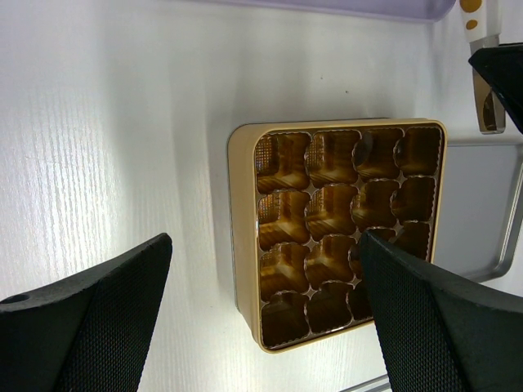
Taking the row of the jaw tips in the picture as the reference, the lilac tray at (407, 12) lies above it.
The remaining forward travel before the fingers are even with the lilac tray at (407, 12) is 24 centimetres.
